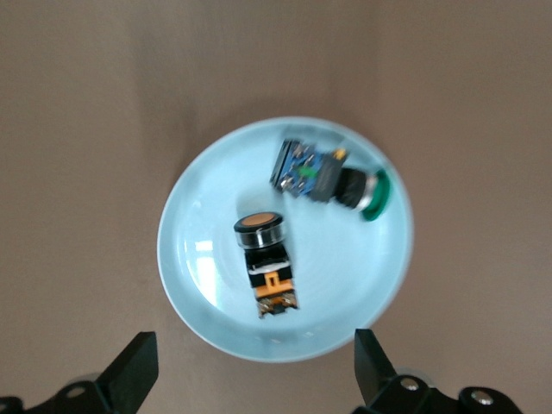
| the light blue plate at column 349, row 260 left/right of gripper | right |
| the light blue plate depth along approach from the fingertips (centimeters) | 10.7 |
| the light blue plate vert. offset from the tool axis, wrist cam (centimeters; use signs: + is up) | 1.2 |
